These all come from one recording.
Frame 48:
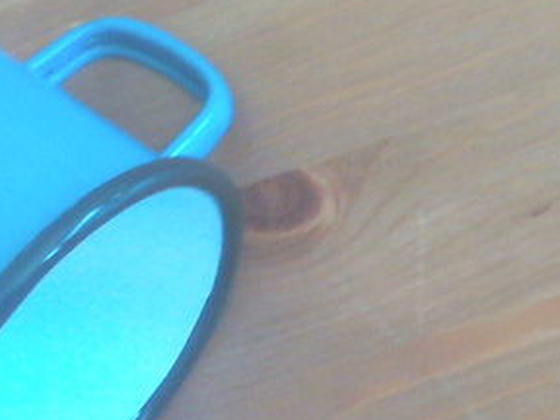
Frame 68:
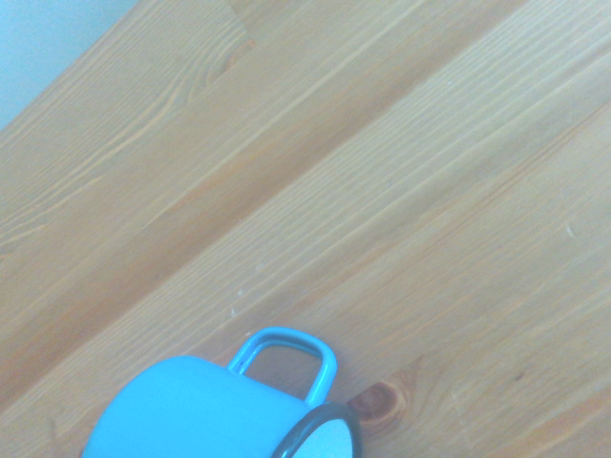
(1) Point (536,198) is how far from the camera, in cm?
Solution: 25.3
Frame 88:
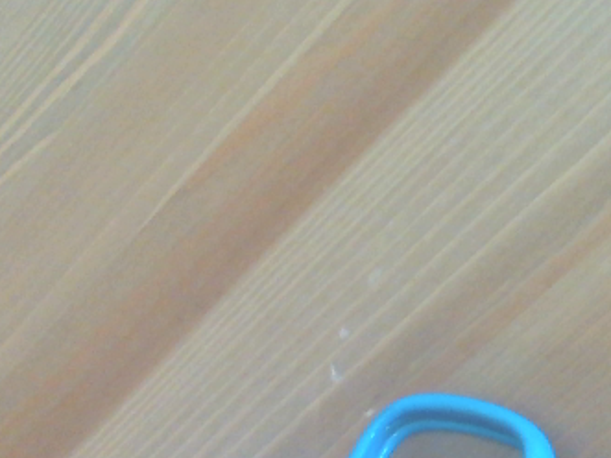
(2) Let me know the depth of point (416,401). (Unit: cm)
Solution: 26.2
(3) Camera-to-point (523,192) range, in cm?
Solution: 26.6
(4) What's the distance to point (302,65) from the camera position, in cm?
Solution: 30.5
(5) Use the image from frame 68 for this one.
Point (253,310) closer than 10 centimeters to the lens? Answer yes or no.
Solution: no
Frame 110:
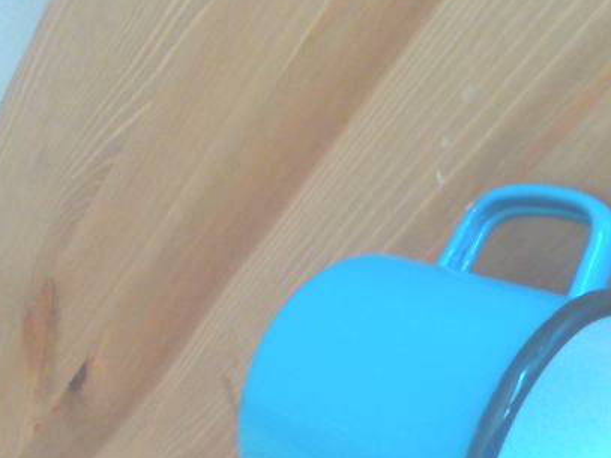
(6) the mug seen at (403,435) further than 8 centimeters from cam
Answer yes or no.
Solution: yes
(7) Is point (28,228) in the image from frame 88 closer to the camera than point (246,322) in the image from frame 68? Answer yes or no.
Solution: no
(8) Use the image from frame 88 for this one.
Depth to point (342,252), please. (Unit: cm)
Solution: 29.0
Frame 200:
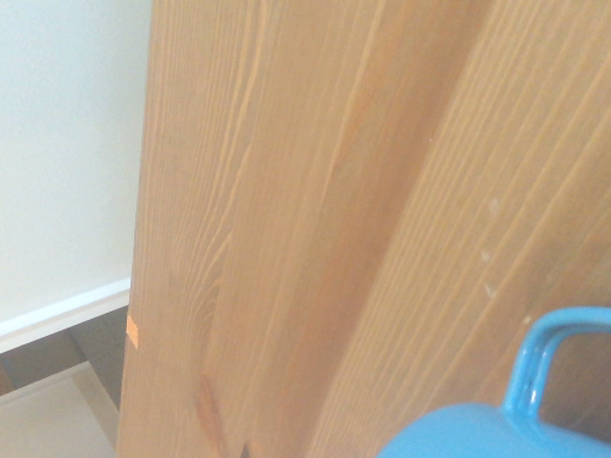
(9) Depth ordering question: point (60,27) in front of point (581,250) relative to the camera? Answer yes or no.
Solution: no
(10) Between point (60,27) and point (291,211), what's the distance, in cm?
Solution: 44.1
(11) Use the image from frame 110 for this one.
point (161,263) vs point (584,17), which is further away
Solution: point (161,263)
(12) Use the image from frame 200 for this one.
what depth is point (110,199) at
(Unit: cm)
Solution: 82.5
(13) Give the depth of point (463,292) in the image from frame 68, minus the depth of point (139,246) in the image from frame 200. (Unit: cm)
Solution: -18.5
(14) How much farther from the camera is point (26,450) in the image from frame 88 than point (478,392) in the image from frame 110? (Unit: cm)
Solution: 16.1
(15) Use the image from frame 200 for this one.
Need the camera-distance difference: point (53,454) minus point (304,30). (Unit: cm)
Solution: 246.5
